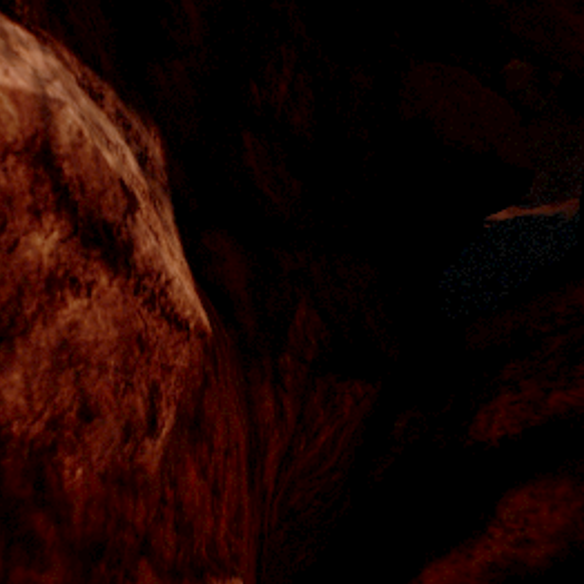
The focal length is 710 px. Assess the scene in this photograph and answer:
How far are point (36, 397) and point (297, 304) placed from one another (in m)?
3.47

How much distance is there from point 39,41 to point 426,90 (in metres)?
10.9

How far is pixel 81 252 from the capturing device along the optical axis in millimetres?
3432

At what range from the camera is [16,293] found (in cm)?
296

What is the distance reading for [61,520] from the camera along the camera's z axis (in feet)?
9.86

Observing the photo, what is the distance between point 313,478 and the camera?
7072 millimetres

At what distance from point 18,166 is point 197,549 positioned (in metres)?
2.37

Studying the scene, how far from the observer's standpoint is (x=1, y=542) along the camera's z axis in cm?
272

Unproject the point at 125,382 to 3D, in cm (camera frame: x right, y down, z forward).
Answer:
(-85, 47, 347)

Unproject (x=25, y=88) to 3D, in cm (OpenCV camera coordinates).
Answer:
(-128, -94, 340)

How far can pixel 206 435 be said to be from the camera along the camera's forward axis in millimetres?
4208

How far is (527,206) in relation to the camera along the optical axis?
897 inches

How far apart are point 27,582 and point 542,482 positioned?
5.37m

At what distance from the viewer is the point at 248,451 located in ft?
16.7

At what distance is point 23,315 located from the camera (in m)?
2.97

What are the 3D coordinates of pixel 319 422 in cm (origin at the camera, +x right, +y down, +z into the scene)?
(22, 125, 658)

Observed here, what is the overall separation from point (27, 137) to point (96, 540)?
1926mm
